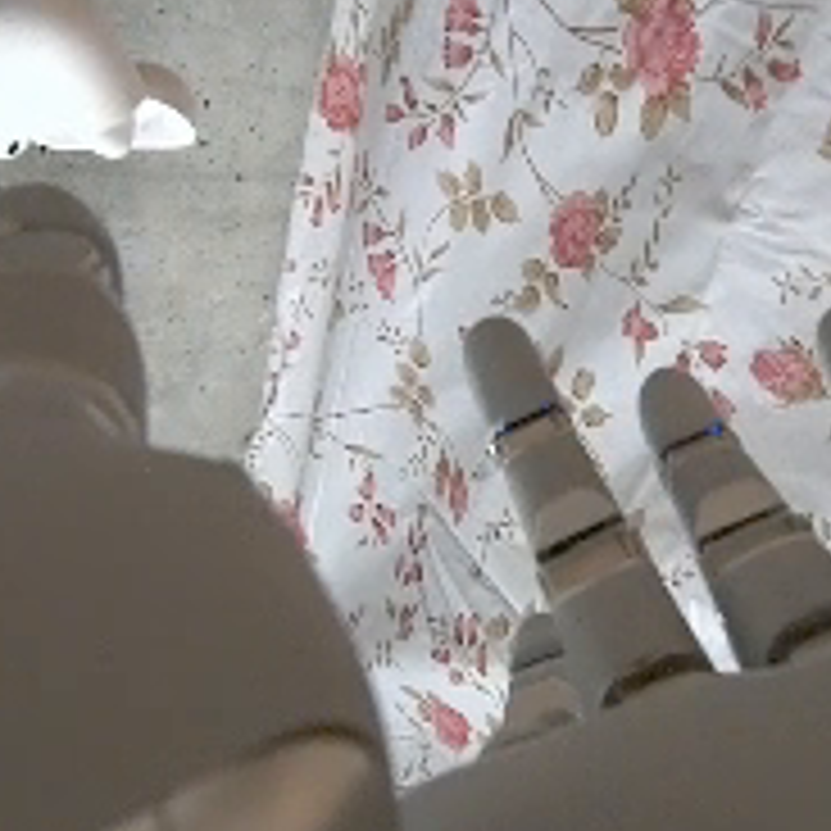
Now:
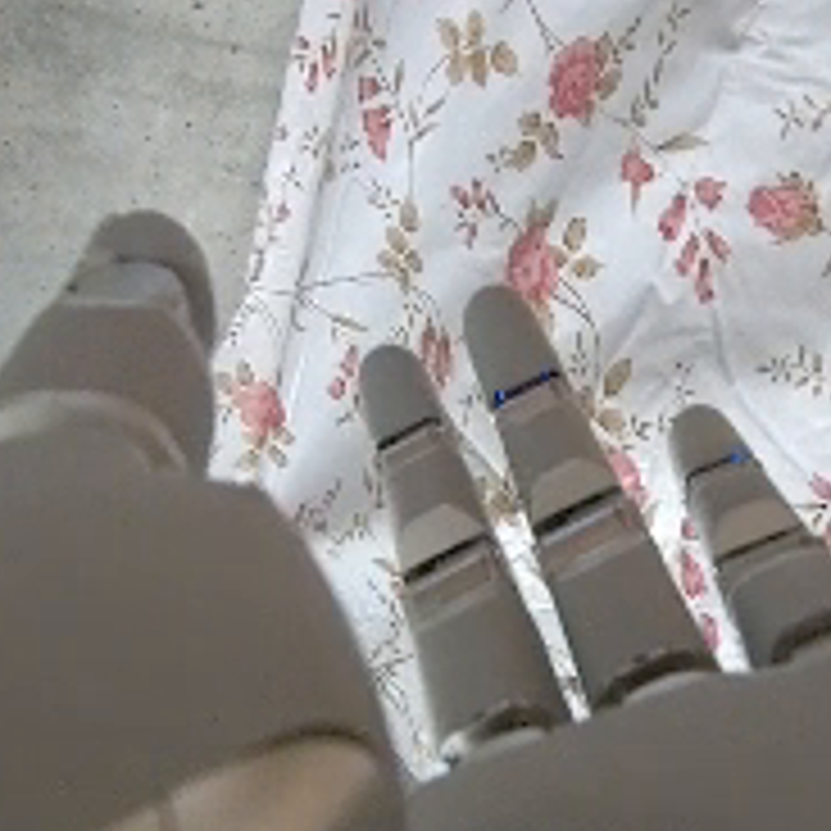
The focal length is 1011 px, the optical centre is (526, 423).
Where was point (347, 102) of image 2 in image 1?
[352, 243]
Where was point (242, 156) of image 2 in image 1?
[253, 282]
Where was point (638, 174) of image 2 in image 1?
[640, 332]
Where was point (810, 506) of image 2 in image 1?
hidden
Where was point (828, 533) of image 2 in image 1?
out of view
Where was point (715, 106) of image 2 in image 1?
[713, 272]
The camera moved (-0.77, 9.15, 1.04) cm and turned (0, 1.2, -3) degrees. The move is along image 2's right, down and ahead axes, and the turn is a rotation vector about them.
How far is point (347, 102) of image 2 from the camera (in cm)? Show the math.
Match in image 1: (352, 243)
Lens distortion: small, but non-square pixels can throw off triangulation
Depth ≈ 80.7 cm
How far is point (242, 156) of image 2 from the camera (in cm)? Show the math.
Match in image 1: (253, 282)
Lens distortion: small, but non-square pixels can throw off triangulation
Depth ≈ 100.8 cm
